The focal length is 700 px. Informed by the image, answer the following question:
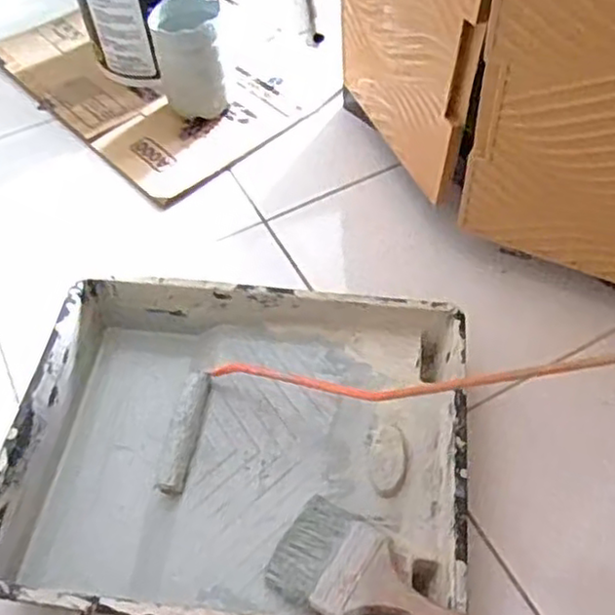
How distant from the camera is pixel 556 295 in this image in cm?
69.6

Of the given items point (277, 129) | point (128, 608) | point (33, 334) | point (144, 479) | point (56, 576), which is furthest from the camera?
point (277, 129)

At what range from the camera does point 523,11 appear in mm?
477

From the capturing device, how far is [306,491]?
1.784 ft

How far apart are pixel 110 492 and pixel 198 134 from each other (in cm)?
44.3

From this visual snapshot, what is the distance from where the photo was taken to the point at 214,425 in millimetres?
594

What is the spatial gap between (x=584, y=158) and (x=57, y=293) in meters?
0.517

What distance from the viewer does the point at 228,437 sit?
584 millimetres

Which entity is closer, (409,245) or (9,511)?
(9,511)

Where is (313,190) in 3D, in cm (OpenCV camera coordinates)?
(0.7, -13.5, 80.3)

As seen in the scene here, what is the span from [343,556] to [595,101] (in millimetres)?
375

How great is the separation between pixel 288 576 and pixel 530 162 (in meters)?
0.376

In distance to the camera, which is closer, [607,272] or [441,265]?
[607,272]

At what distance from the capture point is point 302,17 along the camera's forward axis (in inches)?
37.91

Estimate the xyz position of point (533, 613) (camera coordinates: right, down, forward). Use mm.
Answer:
(168, 227, 527)

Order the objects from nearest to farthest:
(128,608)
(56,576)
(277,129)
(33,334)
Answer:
(128,608) → (56,576) → (33,334) → (277,129)

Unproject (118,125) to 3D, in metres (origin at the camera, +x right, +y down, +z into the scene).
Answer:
(-0.233, -0.225, 0.856)

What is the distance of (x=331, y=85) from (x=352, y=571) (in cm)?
60.4

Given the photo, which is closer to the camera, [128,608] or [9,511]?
[128,608]

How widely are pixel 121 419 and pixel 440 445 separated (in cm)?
27.1

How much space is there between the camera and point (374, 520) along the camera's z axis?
52.5 centimetres

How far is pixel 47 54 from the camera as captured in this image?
0.958 m

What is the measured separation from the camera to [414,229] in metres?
0.742
